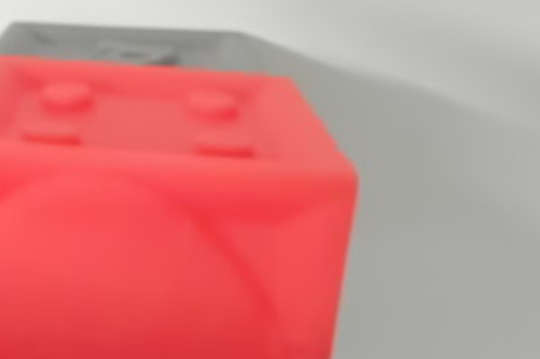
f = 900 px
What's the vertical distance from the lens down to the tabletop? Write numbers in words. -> Twenty-one centimetres
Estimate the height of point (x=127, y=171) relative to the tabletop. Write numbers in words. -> Eleven centimetres
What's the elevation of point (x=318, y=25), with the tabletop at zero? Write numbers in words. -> Zero centimetres
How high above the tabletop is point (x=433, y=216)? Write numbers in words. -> Zero centimetres
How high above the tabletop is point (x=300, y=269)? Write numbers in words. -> Eleven centimetres
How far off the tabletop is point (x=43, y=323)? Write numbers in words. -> Eleven centimetres
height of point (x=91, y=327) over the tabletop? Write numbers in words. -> Eleven centimetres
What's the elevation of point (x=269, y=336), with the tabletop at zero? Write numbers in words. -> Eleven centimetres
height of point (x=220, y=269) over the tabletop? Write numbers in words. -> Eleven centimetres
